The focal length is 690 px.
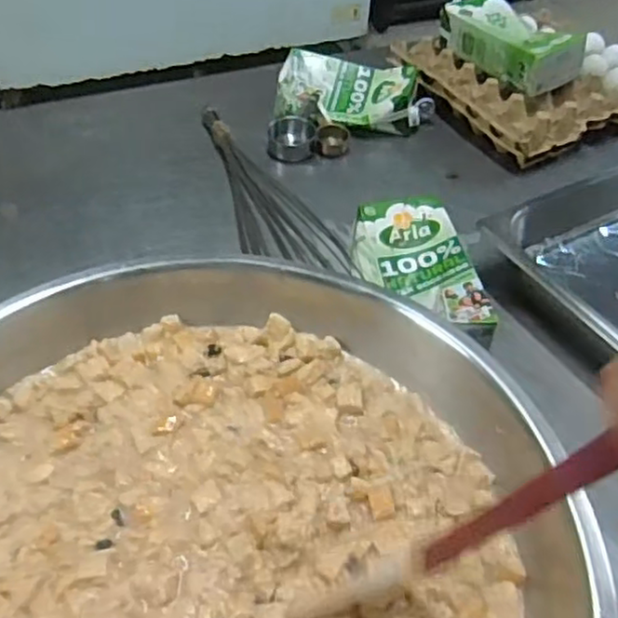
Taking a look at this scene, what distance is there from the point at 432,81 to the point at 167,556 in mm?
719

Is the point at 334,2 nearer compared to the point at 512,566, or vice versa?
the point at 512,566

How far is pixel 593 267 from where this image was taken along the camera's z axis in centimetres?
75.6

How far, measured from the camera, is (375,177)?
88.2 cm

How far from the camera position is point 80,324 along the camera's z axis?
0.55 m

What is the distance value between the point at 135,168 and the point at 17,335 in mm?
376

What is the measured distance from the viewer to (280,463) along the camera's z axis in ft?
1.59

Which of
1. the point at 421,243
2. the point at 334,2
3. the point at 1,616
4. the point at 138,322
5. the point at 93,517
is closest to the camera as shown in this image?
the point at 1,616

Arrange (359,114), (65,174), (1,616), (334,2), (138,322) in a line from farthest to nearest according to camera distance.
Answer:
(334,2) > (359,114) > (65,174) > (138,322) > (1,616)

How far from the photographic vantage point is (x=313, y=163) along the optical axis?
886 millimetres

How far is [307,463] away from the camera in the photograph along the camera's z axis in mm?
484

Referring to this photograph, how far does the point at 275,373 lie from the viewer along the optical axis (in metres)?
0.54

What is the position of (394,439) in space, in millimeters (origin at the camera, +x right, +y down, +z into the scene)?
(60, 92, 497)

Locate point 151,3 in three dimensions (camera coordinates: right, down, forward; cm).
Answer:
(-52.1, -101.2, 224.3)

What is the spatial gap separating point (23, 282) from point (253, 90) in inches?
20.55

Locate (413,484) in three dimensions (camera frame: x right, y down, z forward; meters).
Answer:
(0.070, 0.117, 0.474)

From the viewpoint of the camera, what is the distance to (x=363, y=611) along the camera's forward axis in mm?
412

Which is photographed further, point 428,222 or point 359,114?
point 359,114

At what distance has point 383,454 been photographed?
19.20 inches

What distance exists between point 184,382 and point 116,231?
315 millimetres

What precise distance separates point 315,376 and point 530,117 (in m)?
0.49

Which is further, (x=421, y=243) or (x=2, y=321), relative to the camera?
(x=421, y=243)

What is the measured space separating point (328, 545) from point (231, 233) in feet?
1.38
